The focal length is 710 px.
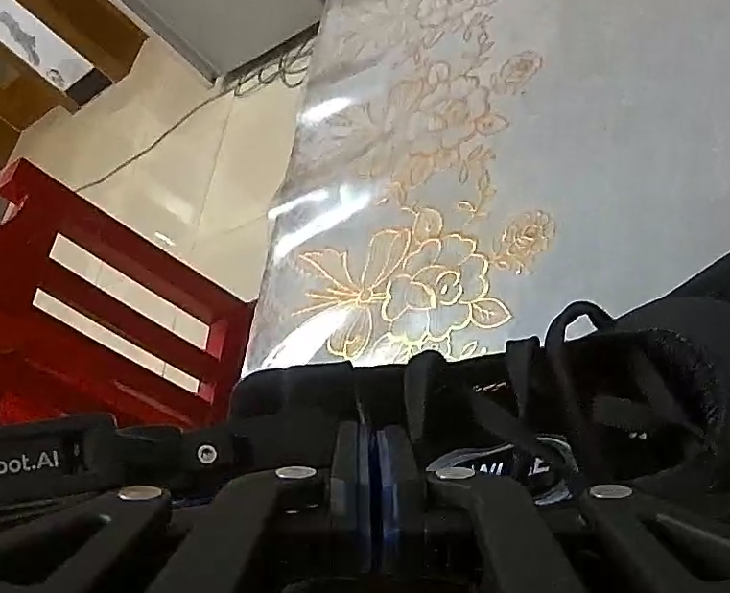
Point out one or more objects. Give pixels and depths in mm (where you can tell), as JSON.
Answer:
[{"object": "table", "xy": [609, 42], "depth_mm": 353}, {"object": "laces", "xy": [523, 378]}]

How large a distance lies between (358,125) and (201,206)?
168.7 centimetres

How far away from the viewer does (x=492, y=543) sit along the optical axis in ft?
0.251

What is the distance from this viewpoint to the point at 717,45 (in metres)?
0.309

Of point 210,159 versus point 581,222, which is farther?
point 210,159

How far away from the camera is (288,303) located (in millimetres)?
407

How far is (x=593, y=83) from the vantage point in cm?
34.9

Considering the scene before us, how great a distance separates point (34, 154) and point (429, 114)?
354.2cm

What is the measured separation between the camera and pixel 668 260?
276mm

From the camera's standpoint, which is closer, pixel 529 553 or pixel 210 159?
pixel 529 553

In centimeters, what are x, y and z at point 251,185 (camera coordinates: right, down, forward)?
(-31.5, -30.6, 195.7)

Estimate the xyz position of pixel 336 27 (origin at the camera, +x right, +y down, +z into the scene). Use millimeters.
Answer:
(-23, -212, 538)

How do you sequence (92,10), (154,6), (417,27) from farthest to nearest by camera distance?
(92,10), (154,6), (417,27)

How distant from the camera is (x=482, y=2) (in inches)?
17.32

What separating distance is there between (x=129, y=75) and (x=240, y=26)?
1.130 m

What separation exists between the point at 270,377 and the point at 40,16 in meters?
3.227

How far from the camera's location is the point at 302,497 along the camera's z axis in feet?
0.319

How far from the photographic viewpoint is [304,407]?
0.643 ft
